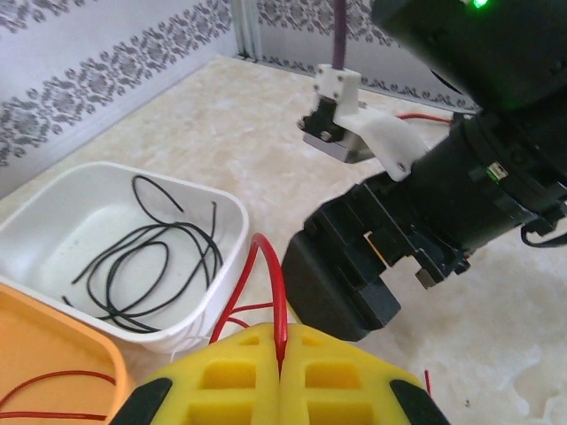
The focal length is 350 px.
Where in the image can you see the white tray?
[232,232]

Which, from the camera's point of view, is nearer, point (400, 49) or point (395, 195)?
point (395, 195)

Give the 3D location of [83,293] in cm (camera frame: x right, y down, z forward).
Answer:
(-20.2, 8.1, 36.0)

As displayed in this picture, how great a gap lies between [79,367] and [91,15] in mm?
463

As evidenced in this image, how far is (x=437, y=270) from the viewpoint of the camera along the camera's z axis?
15.9 centimetres

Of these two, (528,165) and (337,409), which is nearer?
(337,409)

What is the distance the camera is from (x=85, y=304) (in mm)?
351

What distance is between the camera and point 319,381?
0.074 meters

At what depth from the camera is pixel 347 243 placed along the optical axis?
0.542 ft

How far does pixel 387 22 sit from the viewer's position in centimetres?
11.5

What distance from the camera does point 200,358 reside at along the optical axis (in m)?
0.072

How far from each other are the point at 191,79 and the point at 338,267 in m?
0.593

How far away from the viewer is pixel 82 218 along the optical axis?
0.422 meters

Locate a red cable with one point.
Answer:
(274, 274)

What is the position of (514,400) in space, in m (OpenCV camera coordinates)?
(0.183, 0.143, 0.267)

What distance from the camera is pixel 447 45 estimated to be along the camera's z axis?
11.2 centimetres

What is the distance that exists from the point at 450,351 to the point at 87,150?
0.544 metres

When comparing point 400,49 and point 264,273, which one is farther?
point 400,49

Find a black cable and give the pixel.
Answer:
[146,258]

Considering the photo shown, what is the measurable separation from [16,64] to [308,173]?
0.396 meters
